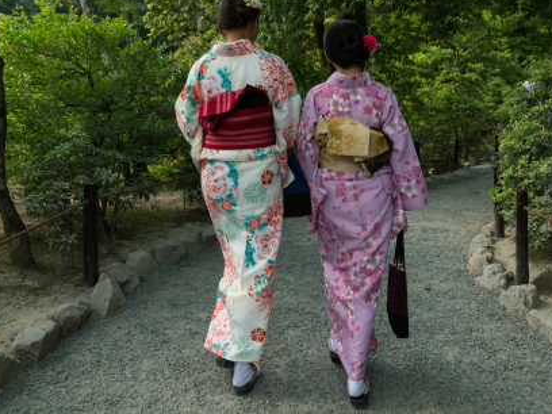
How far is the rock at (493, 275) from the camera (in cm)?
404.3
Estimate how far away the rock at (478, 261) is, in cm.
448.8
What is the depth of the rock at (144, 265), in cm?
427.3
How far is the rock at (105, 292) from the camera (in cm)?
358.0
